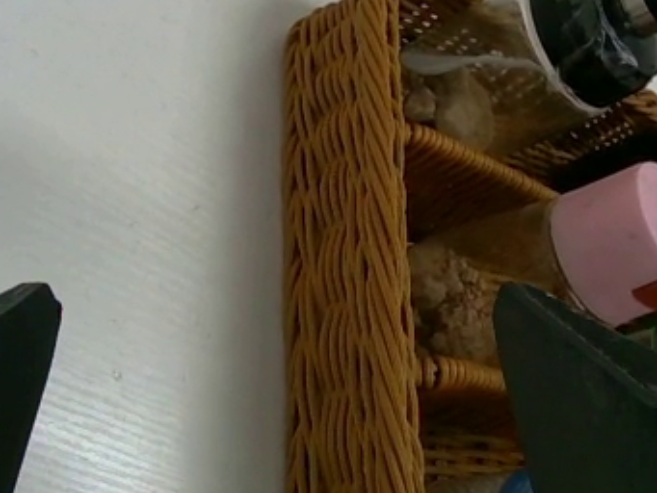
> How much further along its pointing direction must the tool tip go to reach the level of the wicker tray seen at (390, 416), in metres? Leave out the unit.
0.009
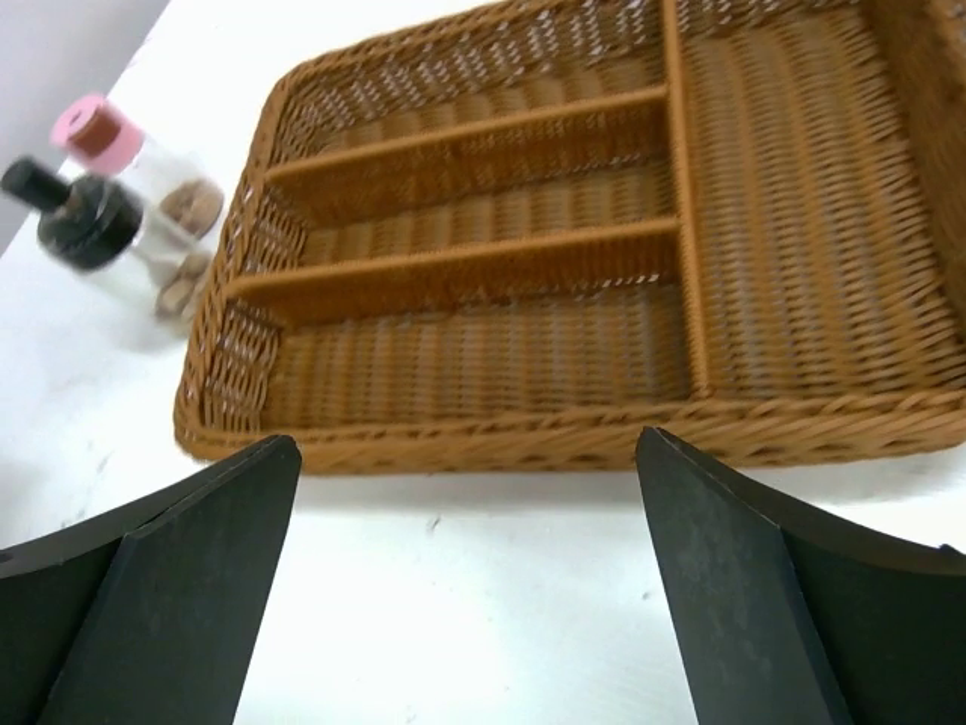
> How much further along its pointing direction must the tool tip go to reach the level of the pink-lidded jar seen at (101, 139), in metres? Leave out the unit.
0.297
